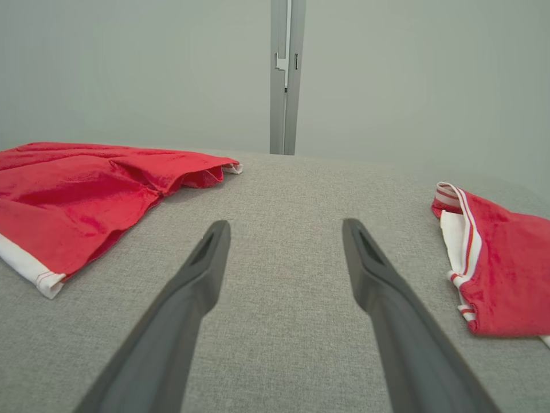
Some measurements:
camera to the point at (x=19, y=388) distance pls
17.8 cm
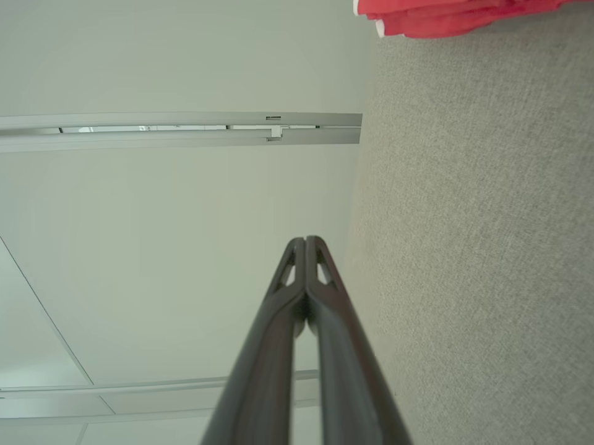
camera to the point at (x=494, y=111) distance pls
17.5 cm
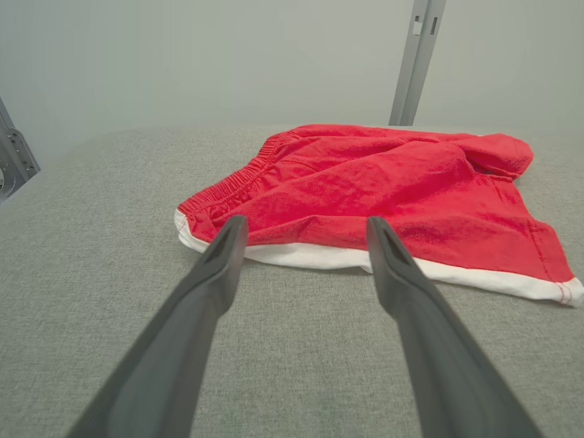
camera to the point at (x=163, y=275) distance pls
21.7 cm
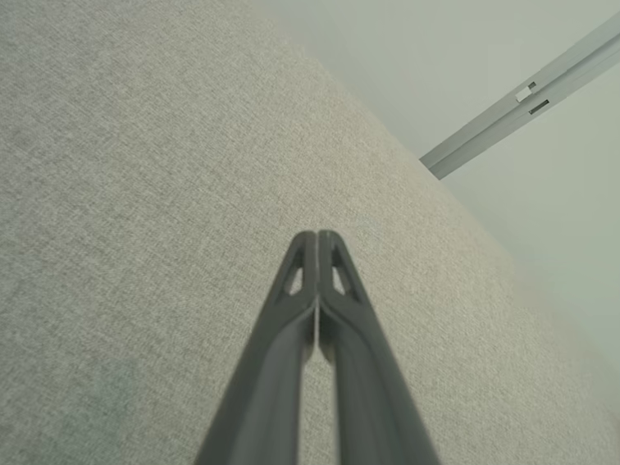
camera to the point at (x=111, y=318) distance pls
14.7 cm
